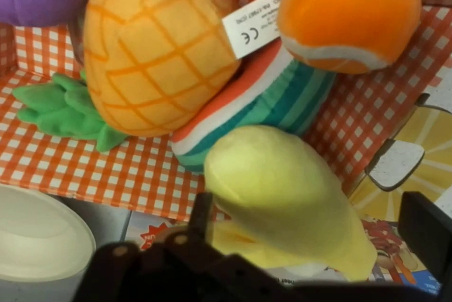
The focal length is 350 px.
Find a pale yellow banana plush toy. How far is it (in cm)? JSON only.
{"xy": [295, 227], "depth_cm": 16.2}
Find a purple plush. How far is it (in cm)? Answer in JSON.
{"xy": [23, 7], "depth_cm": 17.1}
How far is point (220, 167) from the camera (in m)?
0.154
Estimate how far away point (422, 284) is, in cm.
28.5
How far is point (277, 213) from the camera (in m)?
0.157
